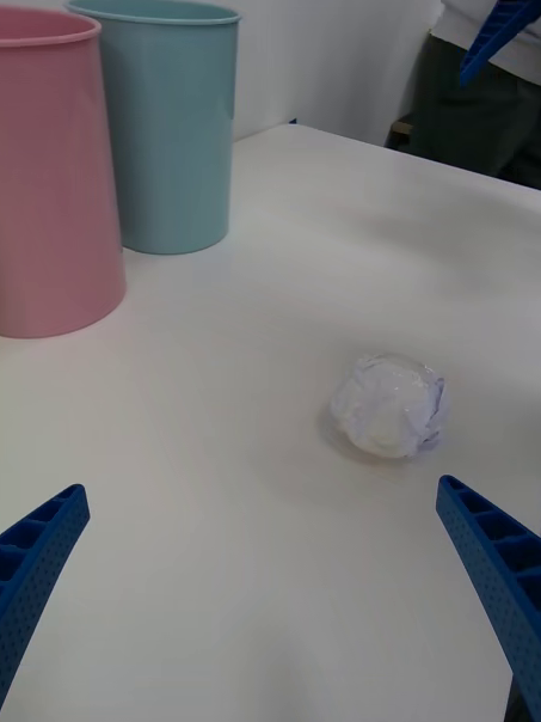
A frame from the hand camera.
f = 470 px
Q: What's the range from the camera to the trash (millimeters)? Digits only.
A: 308
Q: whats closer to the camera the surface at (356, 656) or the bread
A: Not in this picture.
Q: depth from camera for the surface at (195, 219)
(Unit: millimeters) Digits only.
A: 479
Q: Find the distance between the surface at (342, 219) and the camera. (Unit: millimeters) Digits only.
A: 607
